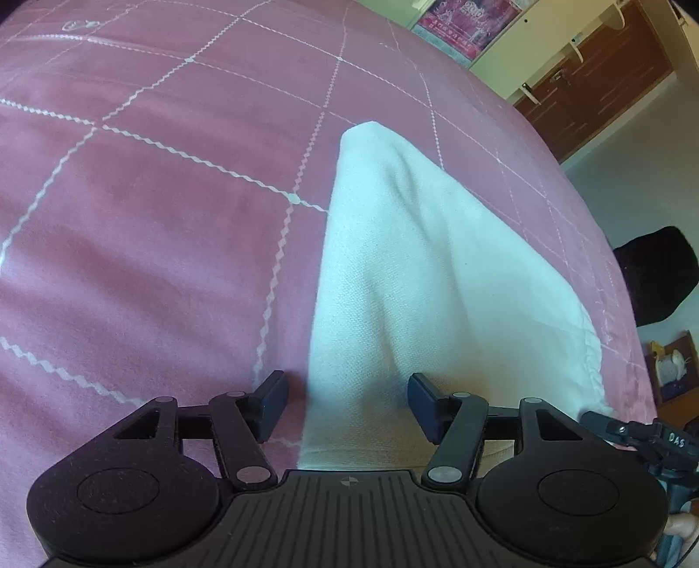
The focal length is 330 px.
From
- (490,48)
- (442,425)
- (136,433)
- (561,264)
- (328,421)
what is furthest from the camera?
(490,48)

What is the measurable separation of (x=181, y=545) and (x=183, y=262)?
4.91 inches

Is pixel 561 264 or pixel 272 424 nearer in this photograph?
pixel 272 424

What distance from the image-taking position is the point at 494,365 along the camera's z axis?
197 millimetres

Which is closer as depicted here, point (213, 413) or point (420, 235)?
point (213, 413)

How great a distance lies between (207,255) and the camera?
0.145m

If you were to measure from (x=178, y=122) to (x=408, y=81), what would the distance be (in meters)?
0.382

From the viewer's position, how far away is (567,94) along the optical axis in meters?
1.747

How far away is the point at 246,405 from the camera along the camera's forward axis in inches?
3.89

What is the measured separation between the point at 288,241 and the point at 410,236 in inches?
3.11

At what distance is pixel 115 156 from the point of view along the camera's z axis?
0.451ft

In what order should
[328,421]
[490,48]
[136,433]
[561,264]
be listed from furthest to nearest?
[490,48]
[561,264]
[328,421]
[136,433]

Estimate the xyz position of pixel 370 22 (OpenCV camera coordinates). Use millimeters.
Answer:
(56, -740, 623)

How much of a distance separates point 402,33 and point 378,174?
3.008 feet

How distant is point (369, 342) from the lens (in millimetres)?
157

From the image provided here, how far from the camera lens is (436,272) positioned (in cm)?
20.3

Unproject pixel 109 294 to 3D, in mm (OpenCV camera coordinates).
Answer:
(-100, -3, 109)

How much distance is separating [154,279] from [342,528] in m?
0.125

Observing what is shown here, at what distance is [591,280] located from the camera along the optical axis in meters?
0.501

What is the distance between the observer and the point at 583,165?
2.184m

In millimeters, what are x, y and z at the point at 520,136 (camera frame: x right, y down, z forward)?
(499, -482, 760)

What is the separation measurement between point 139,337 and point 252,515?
0.094 metres

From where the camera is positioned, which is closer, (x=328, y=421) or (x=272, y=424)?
(x=272, y=424)
